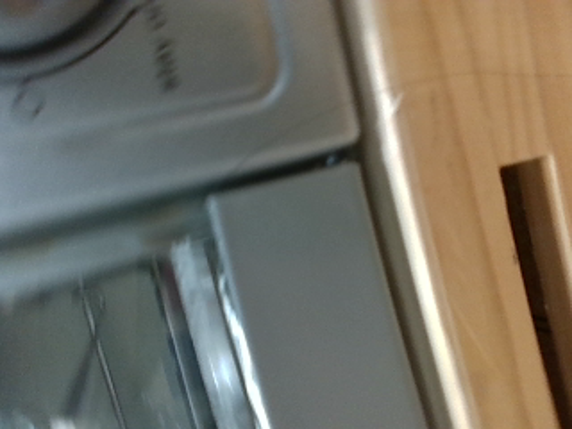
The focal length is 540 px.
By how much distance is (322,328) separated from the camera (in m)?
0.080

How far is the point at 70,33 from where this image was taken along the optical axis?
7.2 cm

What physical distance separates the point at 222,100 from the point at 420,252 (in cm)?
3.7

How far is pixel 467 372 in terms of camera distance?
0.277 ft

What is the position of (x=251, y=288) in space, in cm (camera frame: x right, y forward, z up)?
(-0.6, 7.7, -1.1)

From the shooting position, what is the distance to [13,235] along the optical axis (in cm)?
7.2

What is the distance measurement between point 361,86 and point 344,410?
1.91 inches

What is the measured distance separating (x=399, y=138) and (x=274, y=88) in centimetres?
2.0

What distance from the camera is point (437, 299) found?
0.084 meters

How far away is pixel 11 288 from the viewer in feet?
0.245

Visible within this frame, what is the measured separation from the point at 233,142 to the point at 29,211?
0.028 metres

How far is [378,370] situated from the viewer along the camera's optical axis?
0.270ft

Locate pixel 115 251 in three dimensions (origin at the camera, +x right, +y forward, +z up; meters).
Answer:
(-0.025, 0.077, -0.005)

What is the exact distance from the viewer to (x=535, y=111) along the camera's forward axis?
0.088 m

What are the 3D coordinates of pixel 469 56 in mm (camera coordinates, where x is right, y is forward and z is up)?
(27, 84, 24)

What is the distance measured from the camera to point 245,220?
0.078 m

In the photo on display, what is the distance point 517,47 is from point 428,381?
0.179 feet

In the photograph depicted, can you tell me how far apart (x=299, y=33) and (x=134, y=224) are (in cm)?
3.6
